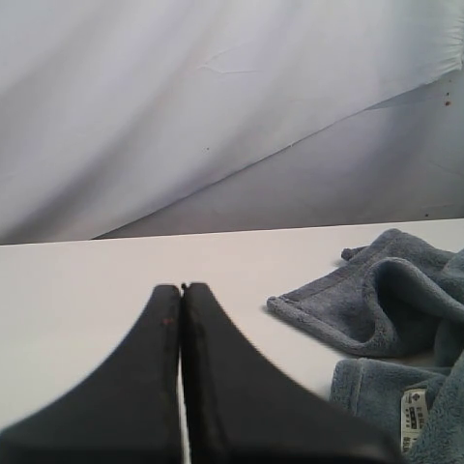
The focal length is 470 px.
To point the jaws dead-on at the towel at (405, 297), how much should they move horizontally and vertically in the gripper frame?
Move 0.159 meters right and 0.104 meters down.

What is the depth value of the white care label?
I'd estimate 0.253 meters.

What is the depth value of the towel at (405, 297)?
I'd estimate 0.339 meters.

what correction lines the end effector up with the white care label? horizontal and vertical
Go 0.123 meters right and 0.114 meters down.

